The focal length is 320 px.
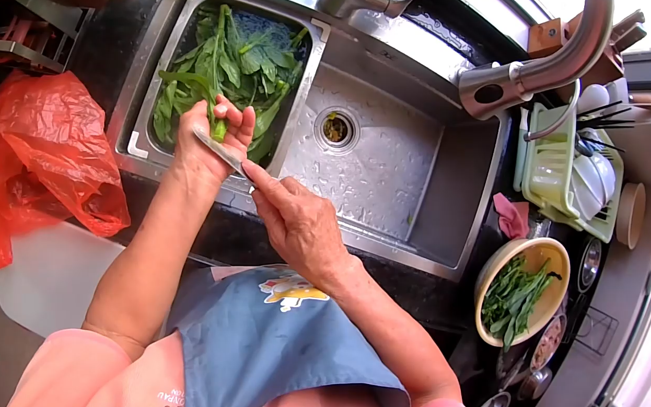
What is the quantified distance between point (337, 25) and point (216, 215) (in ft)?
1.353

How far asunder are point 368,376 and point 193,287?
1.078 ft

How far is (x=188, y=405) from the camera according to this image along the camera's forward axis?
0.180 meters

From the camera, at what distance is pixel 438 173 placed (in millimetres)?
851

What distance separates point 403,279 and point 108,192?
0.558 m

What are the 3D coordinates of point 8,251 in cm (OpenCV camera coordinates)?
(-55.9, 8.4, 35.8)

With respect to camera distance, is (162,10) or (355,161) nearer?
(162,10)

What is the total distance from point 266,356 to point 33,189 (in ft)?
1.585

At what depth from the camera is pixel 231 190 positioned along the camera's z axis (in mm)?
496

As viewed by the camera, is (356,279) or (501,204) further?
(501,204)

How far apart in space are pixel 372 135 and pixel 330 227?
0.488 meters

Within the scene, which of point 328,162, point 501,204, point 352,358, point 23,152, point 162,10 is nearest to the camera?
point 352,358

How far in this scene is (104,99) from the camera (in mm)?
411

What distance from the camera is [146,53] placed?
1.383ft

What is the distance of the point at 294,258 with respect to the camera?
0.348 metres

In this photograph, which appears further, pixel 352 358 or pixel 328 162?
pixel 328 162

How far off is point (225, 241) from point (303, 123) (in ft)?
1.180

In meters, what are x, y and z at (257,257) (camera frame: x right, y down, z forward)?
(-0.114, 0.090, 0.525)

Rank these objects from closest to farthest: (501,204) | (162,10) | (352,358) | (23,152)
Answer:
(352,358) → (23,152) → (162,10) → (501,204)

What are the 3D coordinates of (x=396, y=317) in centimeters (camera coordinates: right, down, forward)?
(9.1, 13.7, 37.1)

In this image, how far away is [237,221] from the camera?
0.508m

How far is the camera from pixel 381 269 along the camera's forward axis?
594 millimetres

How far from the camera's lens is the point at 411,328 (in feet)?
1.225
